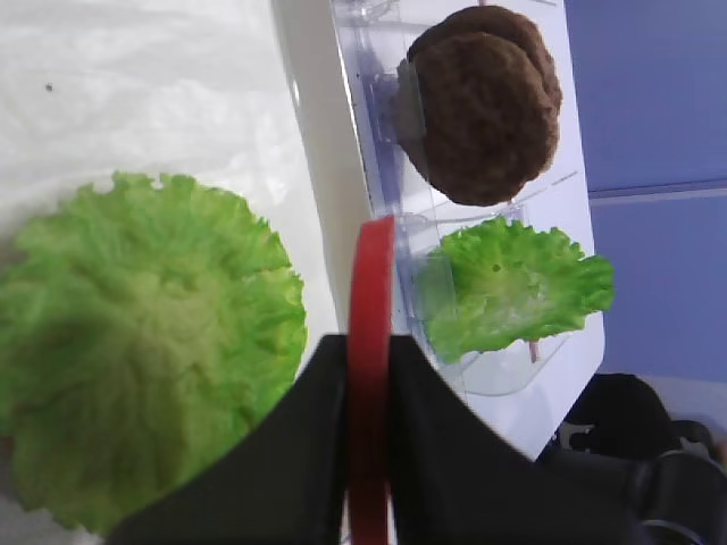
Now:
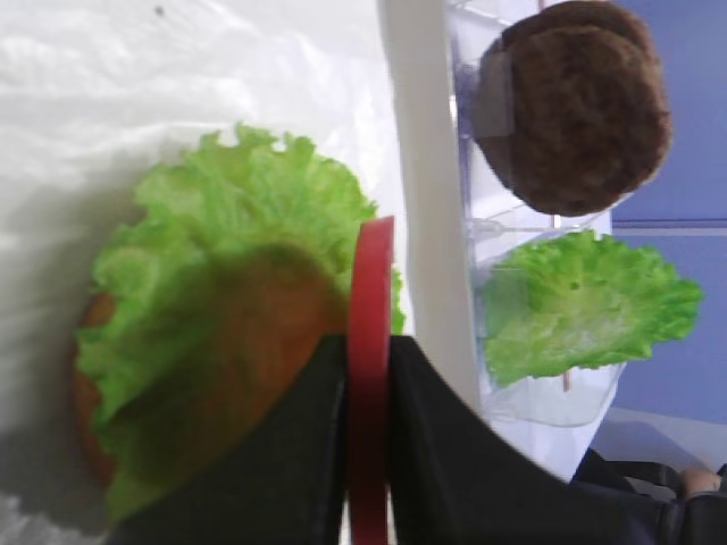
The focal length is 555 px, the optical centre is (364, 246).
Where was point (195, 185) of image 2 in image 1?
[73, 227]
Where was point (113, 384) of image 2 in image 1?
[6, 387]
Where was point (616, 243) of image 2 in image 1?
[526, 227]
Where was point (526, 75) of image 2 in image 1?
[430, 82]
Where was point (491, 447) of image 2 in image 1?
on the gripper
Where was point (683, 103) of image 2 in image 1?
[674, 66]
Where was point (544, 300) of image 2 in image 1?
[473, 282]
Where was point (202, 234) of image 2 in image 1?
[84, 264]
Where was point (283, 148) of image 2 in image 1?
[161, 185]
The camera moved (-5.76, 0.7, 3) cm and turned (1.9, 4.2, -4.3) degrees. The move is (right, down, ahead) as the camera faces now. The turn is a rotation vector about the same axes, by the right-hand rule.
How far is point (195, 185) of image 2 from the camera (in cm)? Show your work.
Match in image 1: (73, 227)
Lens distortion: small
Without the rotation = (73, 227) rotated by (-1.9, -4.2, 4.3) degrees = (21, 221)
Shift in x = 21 − 195 = -174 px
Pixels from centre = 21 − 364 = -343 px
Depth = (focal length × move right − pixels from centre × move ahead) / shift = (555 × (-5.76) − (-343) × 3) / (-174) = (-3196.8 − (-1029)) / (-174) = -2167.8 / (-174) = 12.5 cm
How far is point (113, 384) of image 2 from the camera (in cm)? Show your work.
Match in image 1: (6, 387)
Lens distortion: small
Without the rotation = (6, 387) rotated by (-1.9, -4.2, 4.3) degrees = (-69, 384)
Shift in x = -69 − 113 = -182 px
Pixels from centre = -69 − 364 = -433 px
Depth = (focal length × move right − pixels from centre × move ahead) / shift = (555 × (-5.76) − (-433) × 3) / (-182) = (-3196.8 − (-1299)) / (-182) = -1897.8 / (-182) = 10.4 cm
